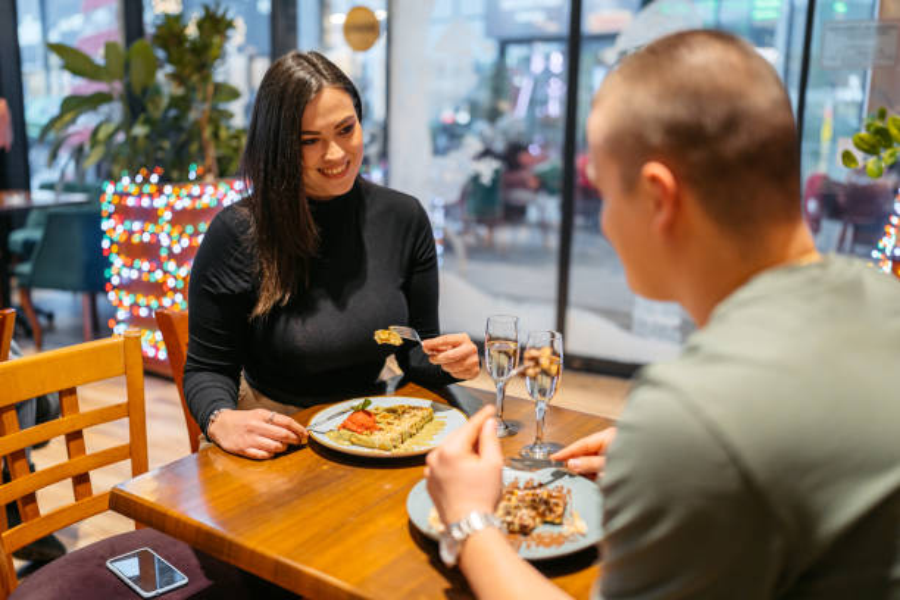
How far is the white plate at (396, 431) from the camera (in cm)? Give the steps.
Edge pixels: (308, 426), (462, 425)
Real span ≈ 29.0 cm
Span in pixels = √((462 - 308)² + (426 - 425)²) = 154 px
Focal length ≈ 770 px
Depth = focal length · real span / span in pixels = 770 · 29.0 / 154 = 145.0 cm
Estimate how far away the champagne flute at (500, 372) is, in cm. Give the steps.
Edge pixels: (501, 315), (501, 437)
Real span ≈ 22.2 cm
Span in pixels = 437 - 315 = 122 px
Depth = focal length · real span / span in pixels = 770 · 22.2 / 122 = 140.1 cm
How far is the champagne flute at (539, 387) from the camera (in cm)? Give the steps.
Edge pixels: (543, 330), (540, 461)
Real span ≈ 22.5 cm
Span in pixels = √((543 - 540)² + (461 - 330)²) = 131 px
Depth = focal length · real span / span in pixels = 770 · 22.5 / 131 = 132.3 cm
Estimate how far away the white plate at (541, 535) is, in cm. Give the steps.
Edge pixels: (405, 509), (602, 516)
Real span ≈ 28.2 cm
Span in pixels = √((602 - 405)² + (516 - 509)²) = 197 px
Depth = focal length · real span / span in pixels = 770 · 28.2 / 197 = 110.2 cm
